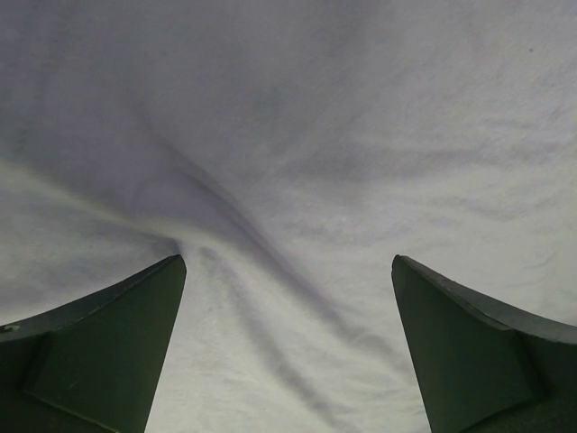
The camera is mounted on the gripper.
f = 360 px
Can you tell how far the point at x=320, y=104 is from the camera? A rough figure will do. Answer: 5 inches.
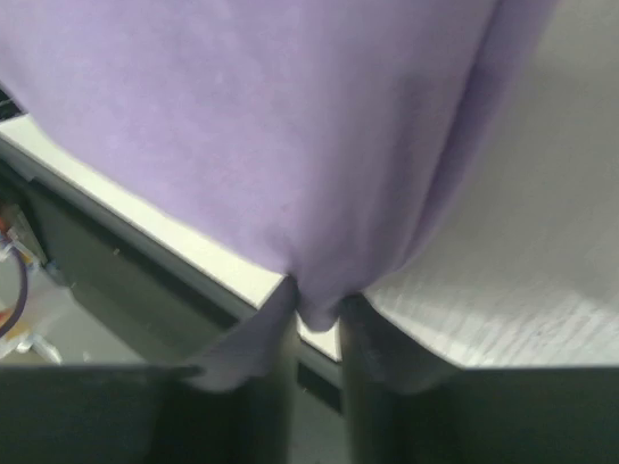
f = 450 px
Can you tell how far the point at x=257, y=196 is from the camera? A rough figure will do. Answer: 5 inches.
